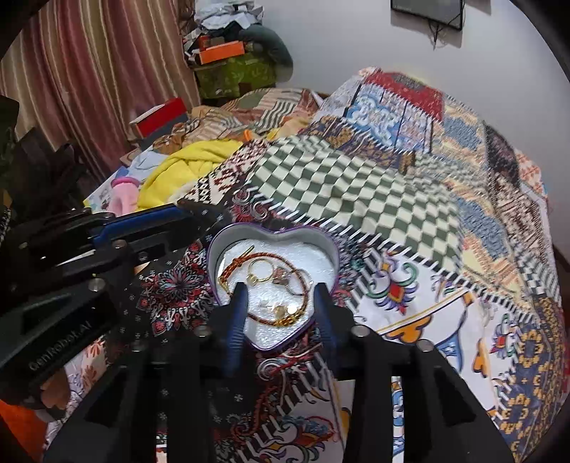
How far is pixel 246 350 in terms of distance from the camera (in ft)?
0.501

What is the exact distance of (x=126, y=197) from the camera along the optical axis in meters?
0.465

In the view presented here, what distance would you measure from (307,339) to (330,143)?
1.056ft

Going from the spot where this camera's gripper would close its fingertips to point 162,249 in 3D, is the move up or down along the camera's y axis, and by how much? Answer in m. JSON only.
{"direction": "up", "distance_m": 0.030}

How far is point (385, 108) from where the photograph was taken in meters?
0.414

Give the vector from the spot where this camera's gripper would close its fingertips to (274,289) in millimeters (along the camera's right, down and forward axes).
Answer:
(-4, 3, 27)

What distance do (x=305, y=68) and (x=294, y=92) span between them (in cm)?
68.8

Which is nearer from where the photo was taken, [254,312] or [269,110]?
[254,312]

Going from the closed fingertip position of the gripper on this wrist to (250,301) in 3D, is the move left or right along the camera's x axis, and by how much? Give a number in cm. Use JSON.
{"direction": "left", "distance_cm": 2.1}

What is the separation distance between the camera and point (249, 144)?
0.335 meters

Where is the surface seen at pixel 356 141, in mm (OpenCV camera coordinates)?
(157, -188, 393)

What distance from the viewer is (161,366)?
0.062 meters

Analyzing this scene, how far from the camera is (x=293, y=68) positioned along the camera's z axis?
4.155ft

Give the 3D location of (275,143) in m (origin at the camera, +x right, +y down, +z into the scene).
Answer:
(-0.003, -0.121, 0.272)

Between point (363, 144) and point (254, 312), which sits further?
point (363, 144)

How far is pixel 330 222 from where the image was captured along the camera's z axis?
0.206 m

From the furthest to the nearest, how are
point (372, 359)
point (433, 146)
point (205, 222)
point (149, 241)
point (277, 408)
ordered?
point (433, 146)
point (205, 222)
point (277, 408)
point (149, 241)
point (372, 359)

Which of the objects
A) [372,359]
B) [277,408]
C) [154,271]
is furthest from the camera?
[154,271]

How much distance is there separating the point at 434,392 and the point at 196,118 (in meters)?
0.969

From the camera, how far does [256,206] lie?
22.1cm

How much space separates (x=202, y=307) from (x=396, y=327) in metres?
0.160

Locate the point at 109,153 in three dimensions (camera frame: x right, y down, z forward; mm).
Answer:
(-1174, -575, 1128)

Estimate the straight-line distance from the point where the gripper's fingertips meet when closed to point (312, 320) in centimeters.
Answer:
3.3

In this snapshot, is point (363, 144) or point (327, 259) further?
point (363, 144)

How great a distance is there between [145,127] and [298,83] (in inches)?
44.81

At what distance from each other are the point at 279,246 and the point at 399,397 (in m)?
0.162

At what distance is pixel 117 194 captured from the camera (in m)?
0.476
